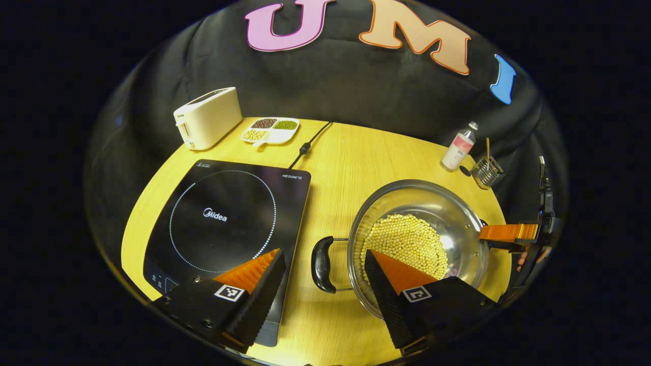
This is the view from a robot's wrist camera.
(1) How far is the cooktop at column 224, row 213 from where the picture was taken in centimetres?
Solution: About 20.3 cm from the camera.
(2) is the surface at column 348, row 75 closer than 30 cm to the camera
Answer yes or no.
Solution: no
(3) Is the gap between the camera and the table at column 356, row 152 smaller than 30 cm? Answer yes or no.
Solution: no
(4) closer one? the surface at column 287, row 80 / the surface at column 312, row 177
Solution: The surface at column 312, row 177 is closer to the camera.
